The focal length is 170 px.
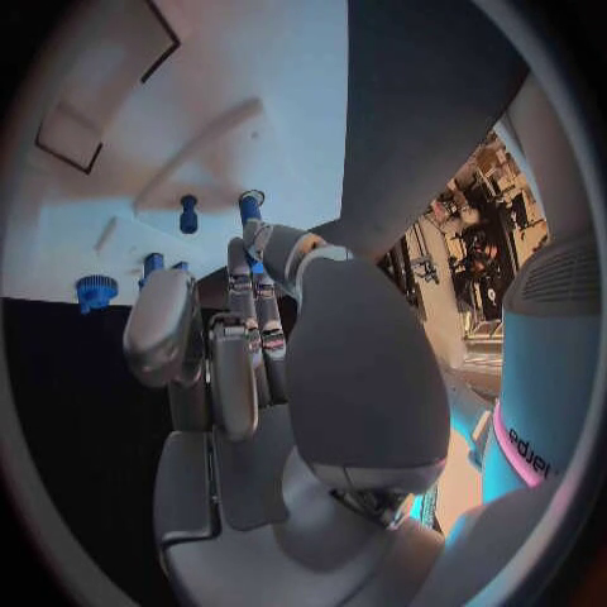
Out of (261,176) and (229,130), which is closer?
(229,130)

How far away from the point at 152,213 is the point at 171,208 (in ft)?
0.05

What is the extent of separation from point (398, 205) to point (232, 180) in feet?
0.80

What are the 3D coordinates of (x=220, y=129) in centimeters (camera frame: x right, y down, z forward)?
(-4.4, -7.6, 7.0)

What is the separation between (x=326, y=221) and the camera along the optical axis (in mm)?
224

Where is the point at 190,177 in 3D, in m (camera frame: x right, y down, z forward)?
(-0.071, -0.065, 0.086)

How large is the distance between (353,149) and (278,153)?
0.07 metres

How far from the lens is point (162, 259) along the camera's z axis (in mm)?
143

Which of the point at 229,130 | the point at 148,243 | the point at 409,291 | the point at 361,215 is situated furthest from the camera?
the point at 409,291

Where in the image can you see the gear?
(96, 290)

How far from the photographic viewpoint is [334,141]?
105mm

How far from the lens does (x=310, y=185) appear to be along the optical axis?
14.5 cm

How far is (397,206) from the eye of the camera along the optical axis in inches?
9.13

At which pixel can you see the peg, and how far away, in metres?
(251, 201), 0.123 metres

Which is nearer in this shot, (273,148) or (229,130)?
(229,130)

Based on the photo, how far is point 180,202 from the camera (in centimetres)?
10.0

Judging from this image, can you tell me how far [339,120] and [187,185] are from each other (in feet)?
0.35

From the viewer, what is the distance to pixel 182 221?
9.8 centimetres

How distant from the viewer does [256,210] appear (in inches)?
4.81
